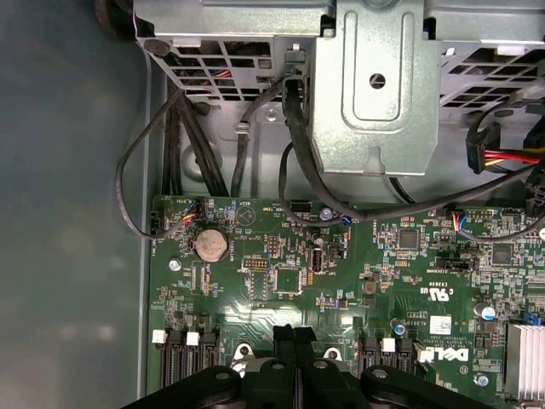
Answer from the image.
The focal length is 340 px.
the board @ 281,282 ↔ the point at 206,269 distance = 4.8cm
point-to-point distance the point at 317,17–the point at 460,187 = 15.3cm
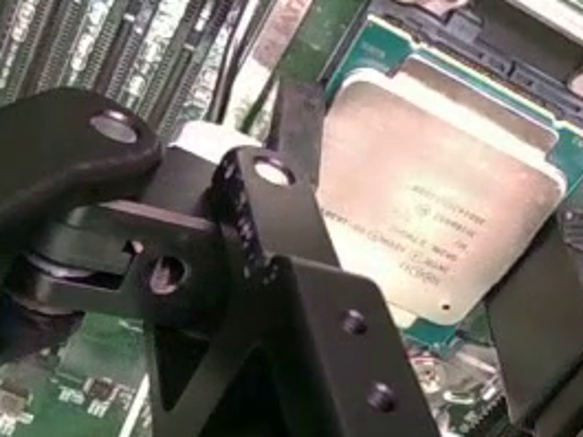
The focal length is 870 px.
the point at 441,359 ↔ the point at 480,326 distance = 1.1cm
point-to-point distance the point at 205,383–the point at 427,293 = 6.7cm
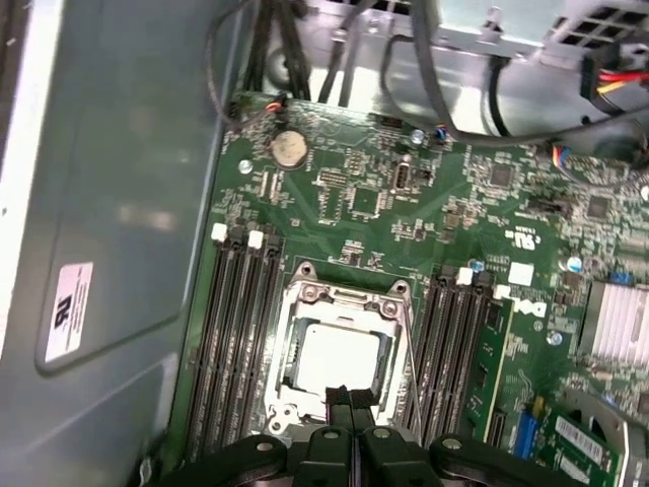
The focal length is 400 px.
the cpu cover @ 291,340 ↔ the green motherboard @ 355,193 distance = 9.3cm
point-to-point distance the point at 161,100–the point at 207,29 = 5.4cm
